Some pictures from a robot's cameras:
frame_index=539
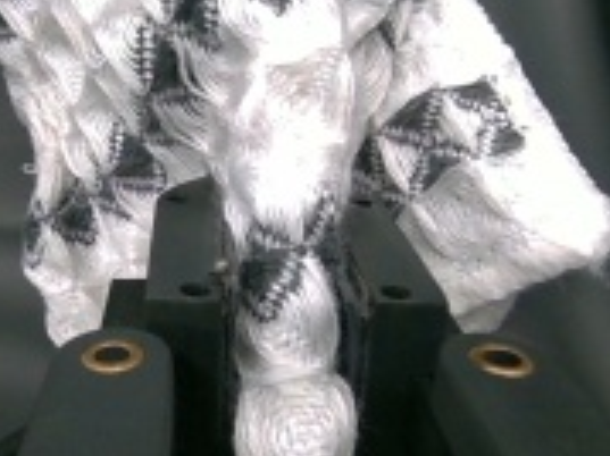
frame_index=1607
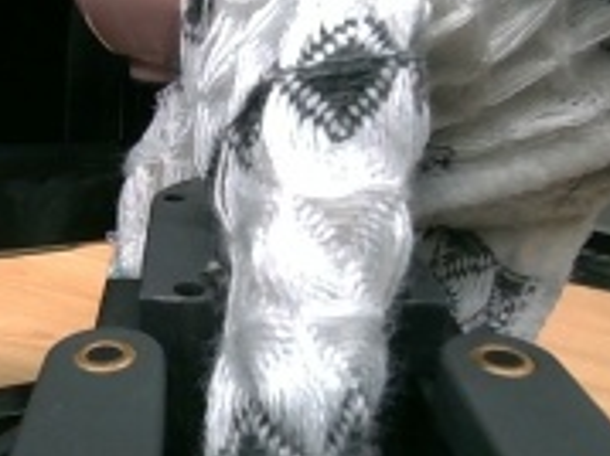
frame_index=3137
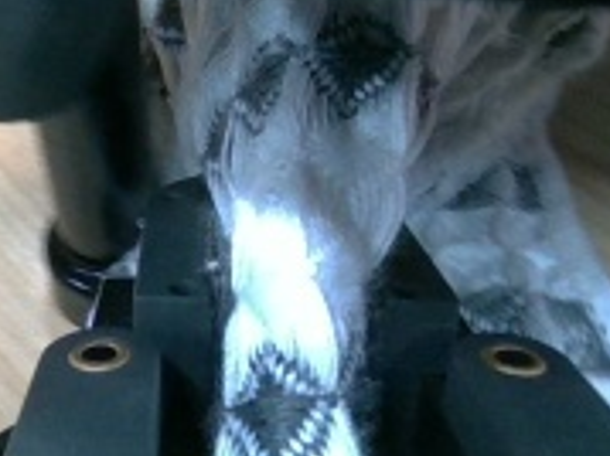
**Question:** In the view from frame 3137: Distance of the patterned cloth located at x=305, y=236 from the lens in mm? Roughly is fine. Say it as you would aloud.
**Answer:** seventy-three millimetres

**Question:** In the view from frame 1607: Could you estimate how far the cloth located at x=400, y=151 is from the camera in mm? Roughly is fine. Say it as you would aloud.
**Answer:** seventy-five millimetres

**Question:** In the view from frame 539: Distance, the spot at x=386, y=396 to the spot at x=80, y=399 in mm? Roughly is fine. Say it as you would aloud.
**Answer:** thirty-four millimetres

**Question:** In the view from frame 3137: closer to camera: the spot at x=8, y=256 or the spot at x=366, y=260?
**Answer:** the spot at x=366, y=260

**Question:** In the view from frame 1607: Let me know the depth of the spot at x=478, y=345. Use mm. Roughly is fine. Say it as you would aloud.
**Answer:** seventy-nine millimetres

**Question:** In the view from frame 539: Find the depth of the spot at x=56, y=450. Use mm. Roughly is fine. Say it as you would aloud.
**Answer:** fifty-eight millimetres

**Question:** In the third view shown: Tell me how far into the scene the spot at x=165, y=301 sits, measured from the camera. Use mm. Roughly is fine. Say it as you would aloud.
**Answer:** seventy-three millimetres

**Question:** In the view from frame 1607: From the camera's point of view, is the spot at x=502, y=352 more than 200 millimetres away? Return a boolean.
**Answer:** false

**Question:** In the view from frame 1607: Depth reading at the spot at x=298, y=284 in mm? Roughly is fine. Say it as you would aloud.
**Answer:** seventy-two millimetres

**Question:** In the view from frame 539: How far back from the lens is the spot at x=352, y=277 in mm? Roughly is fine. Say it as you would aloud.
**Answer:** eighty-seven millimetres

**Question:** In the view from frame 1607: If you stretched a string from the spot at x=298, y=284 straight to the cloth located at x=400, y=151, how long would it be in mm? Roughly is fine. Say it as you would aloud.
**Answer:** seventeen millimetres

